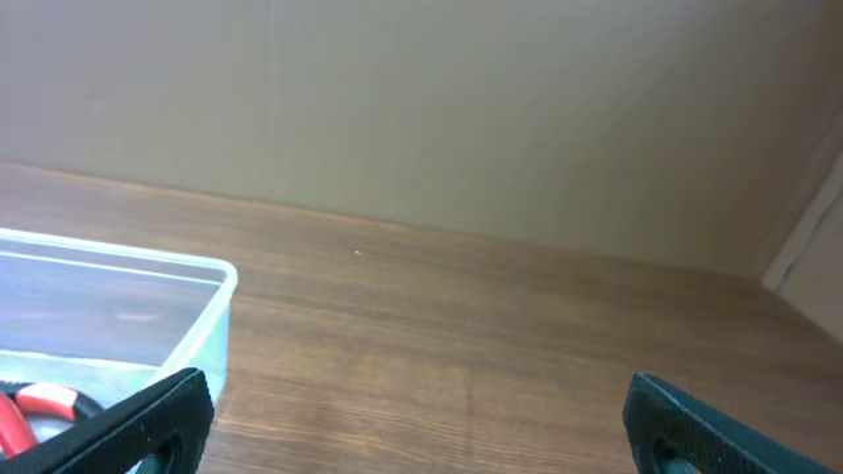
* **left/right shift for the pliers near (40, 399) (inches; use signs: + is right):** -9.4
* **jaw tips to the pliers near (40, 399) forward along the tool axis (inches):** 4.9
